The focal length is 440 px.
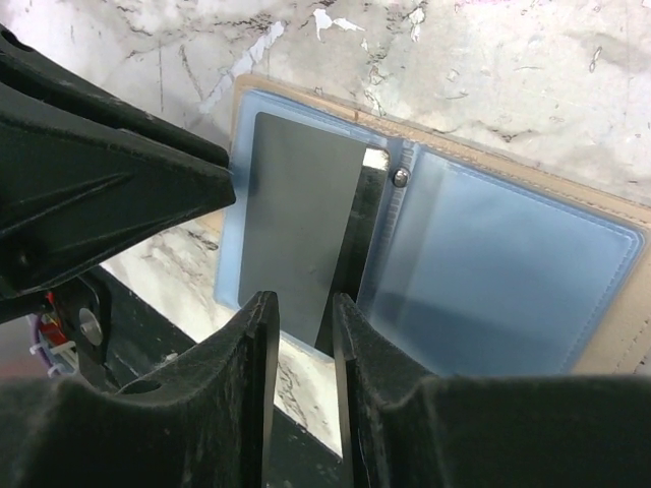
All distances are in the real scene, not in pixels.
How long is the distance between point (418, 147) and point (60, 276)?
125 mm

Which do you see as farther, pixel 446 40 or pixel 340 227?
pixel 340 227

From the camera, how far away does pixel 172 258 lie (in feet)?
0.80

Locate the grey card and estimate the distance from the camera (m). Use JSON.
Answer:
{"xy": [293, 214], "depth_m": 0.168}

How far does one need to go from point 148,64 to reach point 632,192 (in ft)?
0.67

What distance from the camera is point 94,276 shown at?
1.029 feet

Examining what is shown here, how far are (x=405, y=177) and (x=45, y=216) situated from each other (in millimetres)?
116

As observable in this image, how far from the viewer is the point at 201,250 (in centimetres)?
22.5

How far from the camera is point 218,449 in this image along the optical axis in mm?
67

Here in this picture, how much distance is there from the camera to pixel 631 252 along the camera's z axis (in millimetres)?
113

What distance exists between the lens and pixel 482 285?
135 mm

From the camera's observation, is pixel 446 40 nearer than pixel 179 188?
Yes

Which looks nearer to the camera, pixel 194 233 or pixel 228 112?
pixel 228 112

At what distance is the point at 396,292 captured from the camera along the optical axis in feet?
0.50

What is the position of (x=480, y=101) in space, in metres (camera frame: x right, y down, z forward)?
(0.044, -0.041, 0.126)

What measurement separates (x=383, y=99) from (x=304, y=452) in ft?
0.56

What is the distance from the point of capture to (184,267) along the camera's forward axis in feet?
0.78

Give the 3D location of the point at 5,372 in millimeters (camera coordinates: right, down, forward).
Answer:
(-395, 159, 532)
